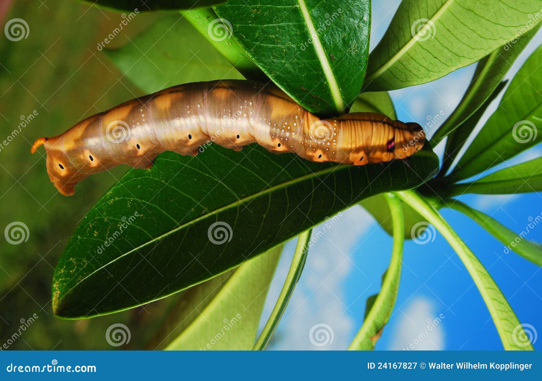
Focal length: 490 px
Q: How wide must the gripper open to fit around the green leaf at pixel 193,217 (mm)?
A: ~24 mm.
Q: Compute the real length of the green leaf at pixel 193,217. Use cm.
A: ~8 cm.
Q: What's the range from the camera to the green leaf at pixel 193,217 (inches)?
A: ~4 in.
